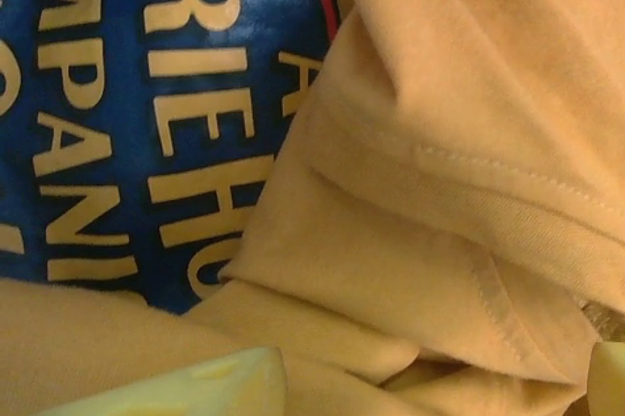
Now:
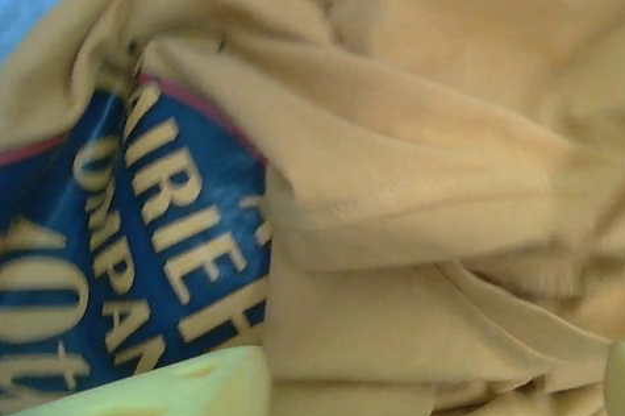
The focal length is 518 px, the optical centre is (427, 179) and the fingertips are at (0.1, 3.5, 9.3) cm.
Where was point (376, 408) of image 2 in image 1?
[353, 347]
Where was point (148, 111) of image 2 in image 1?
out of view
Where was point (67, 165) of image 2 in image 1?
out of view
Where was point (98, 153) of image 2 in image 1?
out of view
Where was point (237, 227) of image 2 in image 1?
[261, 84]
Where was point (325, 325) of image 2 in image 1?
[325, 242]
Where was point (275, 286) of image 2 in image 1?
[280, 172]
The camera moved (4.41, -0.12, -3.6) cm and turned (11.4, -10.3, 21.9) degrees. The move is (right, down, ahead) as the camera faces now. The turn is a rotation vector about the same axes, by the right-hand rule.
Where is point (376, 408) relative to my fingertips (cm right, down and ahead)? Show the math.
Match in image 1: (353, 347)
Lens distortion: small
Corrected for the turn = (353, 347) rotated by (-11.4, 10.3, -21.9) degrees = (537, 468)
Parallax in x = 537 - 376 = 161 px
Pixels from centre = 537 - 427 = 110 px
Depth = (focal length × move right - pixels from centre × move ahead) / parallax = (518 × 4.41 - 110 × (-3.6)) / 161 = (2284.38 - (-396)) / 161 = 2680.38 / 161 = 16.6 cm
Right of the camera = (x - centre x) × depth / focal length = (376 - 427) × 16.6 / 518 = -1.6 cm
Down from the camera = (y - centre y) × depth / focal length = (408 - 179) × 16.6 / 518 = 7.3 cm
Offset = (right, down, depth) - fingertips = (-1.6, 7.3, 16.6) - (0.1, 3.5, 9.3) = (-1.7, 3.8, 7.3) cm
Between the fingers? no
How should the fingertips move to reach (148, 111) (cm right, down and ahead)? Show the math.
Match in image 1: out of view, so can't triangulate
Estimated depth ≈ 16.6 cm
Right of the camera = (x - centre x) × depth / focal length = (148 - 427) × 16.6 / 518 = -8.9 cm
Down from the camera = (y - centre y) × depth / focal length = (111 - 179) × 16.6 / 518 = -2.2 cm
Offset = (right, down, depth) - fingertips = (-8.9, -2.2, 16.6) - (0.1, 3.5, 9.3) = (-9.0, -5.7, 7.3) cm
Between the fingers? no
